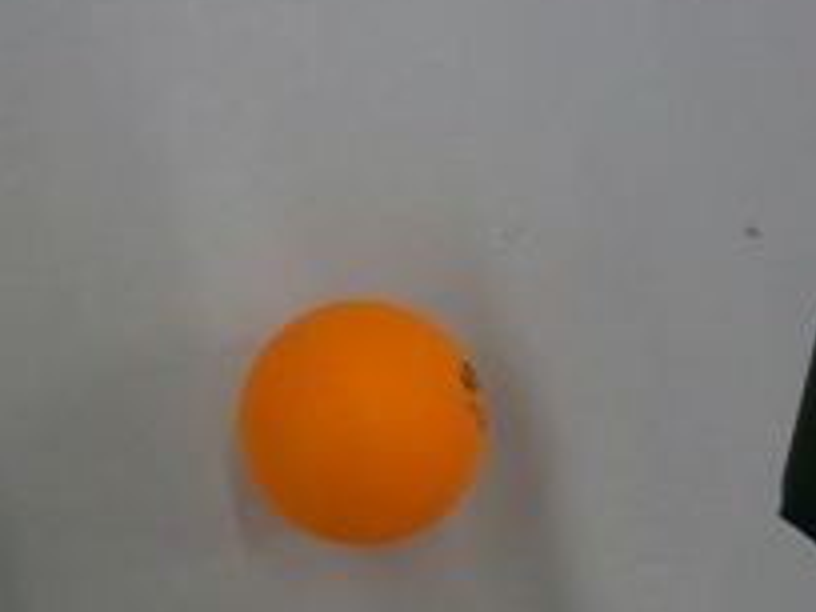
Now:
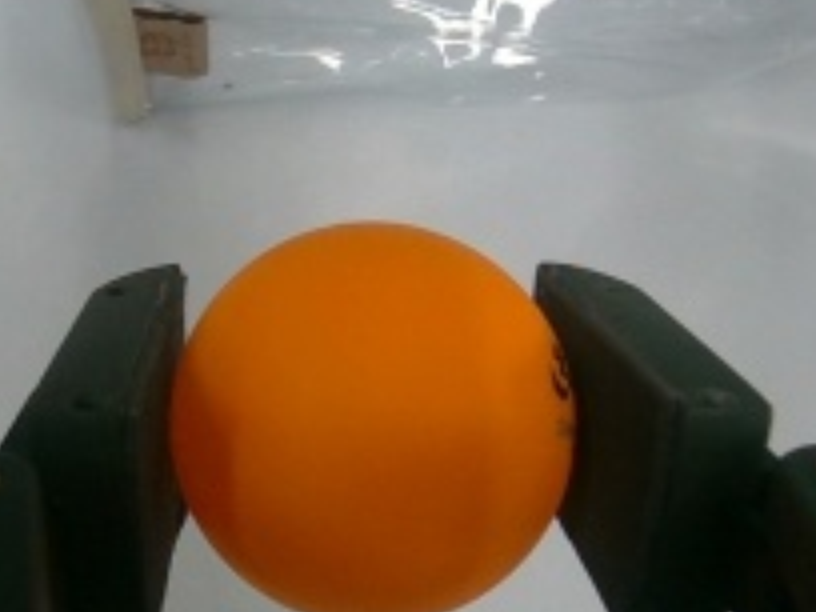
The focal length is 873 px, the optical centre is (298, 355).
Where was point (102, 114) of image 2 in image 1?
out of view
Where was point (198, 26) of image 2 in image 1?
out of view
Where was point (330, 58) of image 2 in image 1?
out of view
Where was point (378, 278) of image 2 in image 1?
moved
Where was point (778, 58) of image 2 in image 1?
out of view
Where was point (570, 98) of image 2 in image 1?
out of view
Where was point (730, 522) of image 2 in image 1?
on the gripper
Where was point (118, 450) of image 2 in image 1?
on the gripper
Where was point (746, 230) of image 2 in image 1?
out of view
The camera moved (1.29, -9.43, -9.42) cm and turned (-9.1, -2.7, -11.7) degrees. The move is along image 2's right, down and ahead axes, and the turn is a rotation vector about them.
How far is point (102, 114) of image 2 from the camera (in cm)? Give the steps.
Match in image 1: out of view, so can't triangulate
Depth ≈ 26.4 cm
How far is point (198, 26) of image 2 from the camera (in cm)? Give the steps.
Match in image 1: out of view, so can't triangulate
Depth ≈ 20.8 cm
